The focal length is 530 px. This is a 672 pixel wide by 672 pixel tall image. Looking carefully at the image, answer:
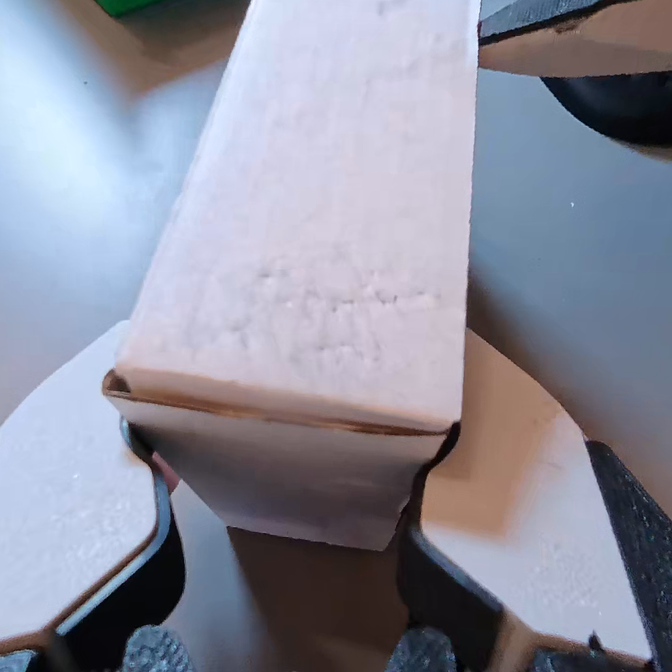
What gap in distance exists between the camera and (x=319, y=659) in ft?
0.498

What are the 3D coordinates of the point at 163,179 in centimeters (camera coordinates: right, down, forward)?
(-7.8, -6.9, 23.3)

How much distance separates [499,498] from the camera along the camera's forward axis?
0.079 meters

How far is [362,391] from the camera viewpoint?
0.075 meters

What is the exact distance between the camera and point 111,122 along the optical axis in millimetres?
245

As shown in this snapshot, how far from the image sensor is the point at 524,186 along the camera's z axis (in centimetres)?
26.2

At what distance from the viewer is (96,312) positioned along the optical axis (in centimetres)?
19.6

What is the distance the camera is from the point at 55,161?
22.9cm

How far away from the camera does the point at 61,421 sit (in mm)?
88

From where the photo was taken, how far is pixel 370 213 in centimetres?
9.1
